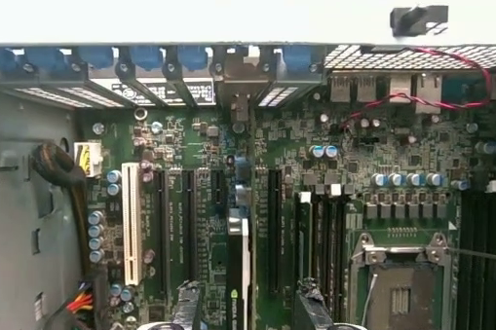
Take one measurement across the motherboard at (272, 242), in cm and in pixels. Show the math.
Actual size ~ 27.4 cm
Opposite edges: (89, 255), (461, 230)
Size in pixels = sqrt((461 - 89)**2 + (255 - 230)**2) = 373 px
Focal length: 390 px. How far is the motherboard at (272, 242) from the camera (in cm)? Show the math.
Distance from the camera = focal length * actual size / size in pixels = 390 * 27.4 / 373 = 28.6 cm
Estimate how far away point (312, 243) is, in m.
0.278
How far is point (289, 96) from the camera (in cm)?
21.7
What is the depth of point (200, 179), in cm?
27.8
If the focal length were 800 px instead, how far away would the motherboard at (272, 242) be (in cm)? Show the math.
Distance from the camera = focal length * actual size / size in pixels = 800 * 27.4 / 373 = 58.8 cm
